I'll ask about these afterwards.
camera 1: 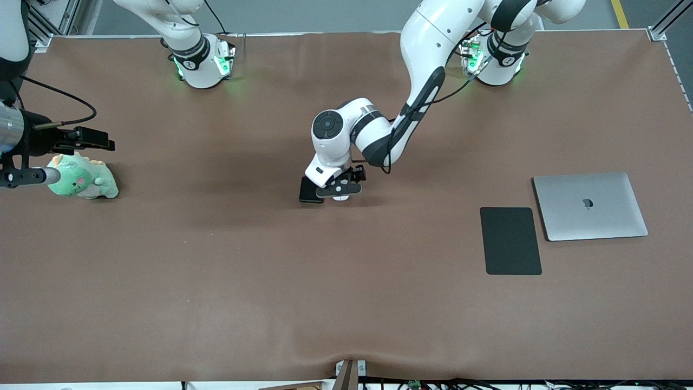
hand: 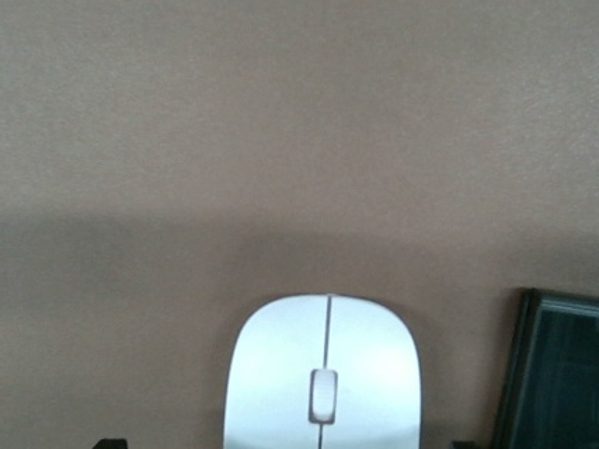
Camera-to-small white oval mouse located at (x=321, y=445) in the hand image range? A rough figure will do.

15 cm

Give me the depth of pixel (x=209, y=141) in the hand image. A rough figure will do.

17 cm

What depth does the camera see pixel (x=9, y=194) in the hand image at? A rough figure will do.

18 cm

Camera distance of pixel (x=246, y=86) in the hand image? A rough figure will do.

17 cm

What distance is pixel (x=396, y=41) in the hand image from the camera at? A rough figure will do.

16 cm

